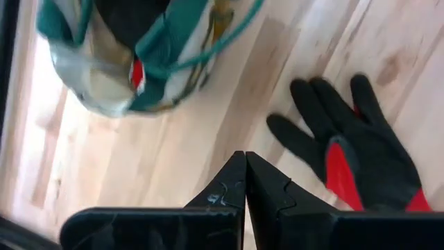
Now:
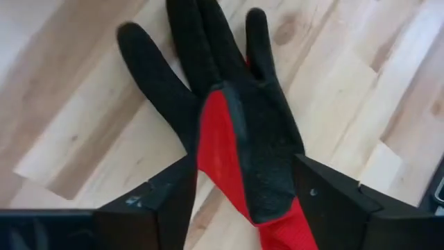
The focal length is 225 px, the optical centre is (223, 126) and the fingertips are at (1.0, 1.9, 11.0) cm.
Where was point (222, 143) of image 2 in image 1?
[342, 173]
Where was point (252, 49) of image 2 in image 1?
[358, 102]
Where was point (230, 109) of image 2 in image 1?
[345, 153]
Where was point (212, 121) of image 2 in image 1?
[333, 161]
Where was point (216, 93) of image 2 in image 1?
[334, 143]
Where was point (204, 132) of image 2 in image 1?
[329, 167]
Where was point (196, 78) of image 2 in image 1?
[318, 133]
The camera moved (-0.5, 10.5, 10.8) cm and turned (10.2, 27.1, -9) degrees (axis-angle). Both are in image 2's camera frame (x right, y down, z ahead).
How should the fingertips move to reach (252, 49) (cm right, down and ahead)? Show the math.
Match in image 1: (358, 102)
Lens distortion: small
Without the rotation = (358, 102) rotated by (-10.2, -27.1, 9) degrees = (237, 154)
Disparity in y = 154 - 49 = 105 px
Pixels from centre = 154 - 126 = 28 px
Depth = (focal length · move down - pixels from centre · move ahead) / disparity = (225 · 10.5 - 28 · 10.8) / 105 = (2362.5 - 302.4) / 105 = 2060.1 / 105 = 19.6 cm
Right of the camera = (x - centre x) · depth / focal length = (252 - 223) · 19.6 / 225 = 2.5 cm
Down from the camera = (y - centre y) · depth / focal length = (49 - 126) · 19.6 / 225 = -6.7 cm
From the fingertips = (right, down, depth) - fingertips = (2.5, -6.7, 19.6) - (1.0, 1.9, 11.0) = (1.5, -8.6, 8.6) cm
Between the fingers? no
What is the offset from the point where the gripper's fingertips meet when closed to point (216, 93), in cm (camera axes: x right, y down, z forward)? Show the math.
Match in image 1: (334, 143)
Lens distortion: small
Without the rotation = (334, 143) rotated by (-10.2, -27.1, 9) degrees = (215, 189)
Disparity in y = 189 - 93 = 96 px
Pixels from centre = 189 - 126 = 63 px
Depth = (focal length · move down - pixels from centre · move ahead) / disparity = (225 · 10.5 - 63 · 10.8) / 96 = (2362.5 - 680.4) / 96 = 1682.1 / 96 = 17.5 cm
Right of the camera = (x - centre x) · depth / focal length = (216 - 223) · 17.5 / 225 = -0.5 cm
Down from the camera = (y - centre y) · depth / focal length = (93 - 126) · 17.5 / 225 = -2.6 cm
From the fingertips = (right, down, depth) - fingertips = (-0.5, -2.6, 17.5) - (1.0, 1.9, 11.0) = (-1.5, -4.5, 6.5) cm
Between the fingers? no
